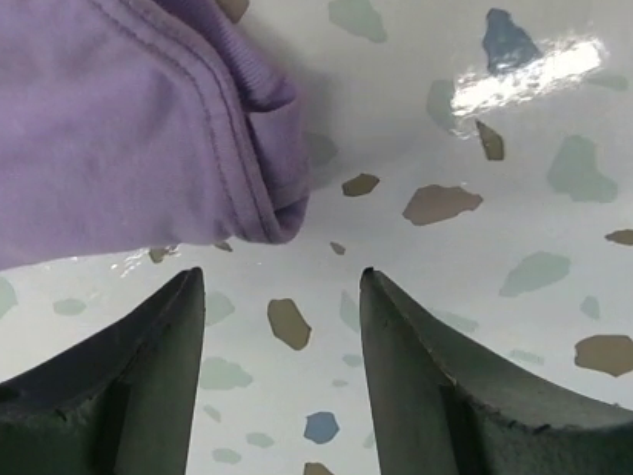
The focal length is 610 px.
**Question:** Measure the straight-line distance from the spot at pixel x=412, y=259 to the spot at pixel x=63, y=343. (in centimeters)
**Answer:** About 12.3 cm

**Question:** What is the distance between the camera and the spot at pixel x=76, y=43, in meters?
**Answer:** About 0.149 m

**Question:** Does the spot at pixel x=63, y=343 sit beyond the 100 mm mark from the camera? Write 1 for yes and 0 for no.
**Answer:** 1

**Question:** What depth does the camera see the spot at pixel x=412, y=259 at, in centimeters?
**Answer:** About 17.9 cm

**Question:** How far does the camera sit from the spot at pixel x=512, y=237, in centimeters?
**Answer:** About 17.3 cm

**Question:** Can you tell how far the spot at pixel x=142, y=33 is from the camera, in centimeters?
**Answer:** About 14.5 cm

